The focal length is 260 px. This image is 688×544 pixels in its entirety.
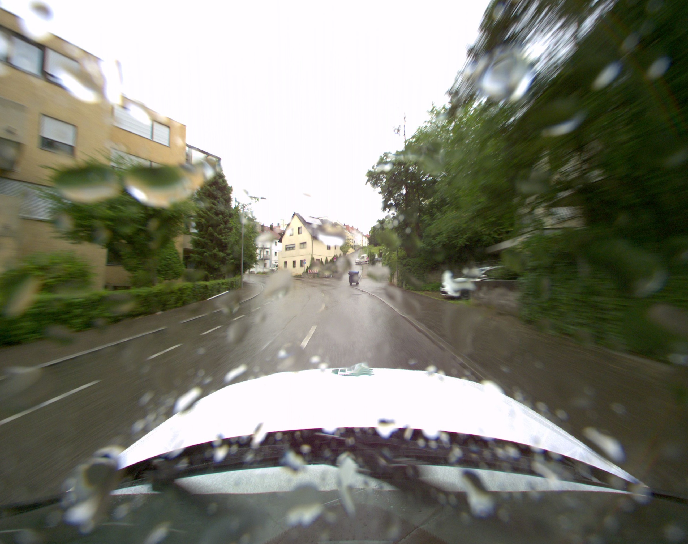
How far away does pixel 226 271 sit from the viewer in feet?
69.8

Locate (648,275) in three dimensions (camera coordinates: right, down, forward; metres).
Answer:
(4.52, 0.07, 3.89)

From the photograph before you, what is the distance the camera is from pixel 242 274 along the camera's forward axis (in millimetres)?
25842

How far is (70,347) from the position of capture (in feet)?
21.4

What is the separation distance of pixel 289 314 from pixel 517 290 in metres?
7.29

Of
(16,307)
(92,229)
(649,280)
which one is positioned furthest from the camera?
(92,229)

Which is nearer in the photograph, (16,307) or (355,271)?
(16,307)

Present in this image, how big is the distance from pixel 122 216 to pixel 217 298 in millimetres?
7641

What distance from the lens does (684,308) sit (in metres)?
3.43

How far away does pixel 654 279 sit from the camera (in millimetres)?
3800

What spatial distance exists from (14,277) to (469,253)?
67.0 feet

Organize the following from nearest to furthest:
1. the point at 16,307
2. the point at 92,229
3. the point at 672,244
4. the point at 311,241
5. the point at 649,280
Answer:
the point at 649,280 < the point at 672,244 < the point at 16,307 < the point at 92,229 < the point at 311,241

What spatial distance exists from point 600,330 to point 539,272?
6.20 feet

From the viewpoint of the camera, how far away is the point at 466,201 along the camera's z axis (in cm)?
627

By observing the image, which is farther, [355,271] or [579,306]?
[355,271]

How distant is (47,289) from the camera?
6935 mm

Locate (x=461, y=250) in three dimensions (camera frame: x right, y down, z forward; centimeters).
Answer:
(785, -140, 1788)

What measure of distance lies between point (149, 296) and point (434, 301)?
37.0 ft

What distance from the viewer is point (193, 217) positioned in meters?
11.4

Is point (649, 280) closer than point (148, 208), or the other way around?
point (649, 280)

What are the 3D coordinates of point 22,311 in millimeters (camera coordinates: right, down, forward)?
(-7037, 875, 5559)

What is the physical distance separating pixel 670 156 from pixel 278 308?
11.0 m

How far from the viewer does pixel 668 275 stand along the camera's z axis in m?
3.66
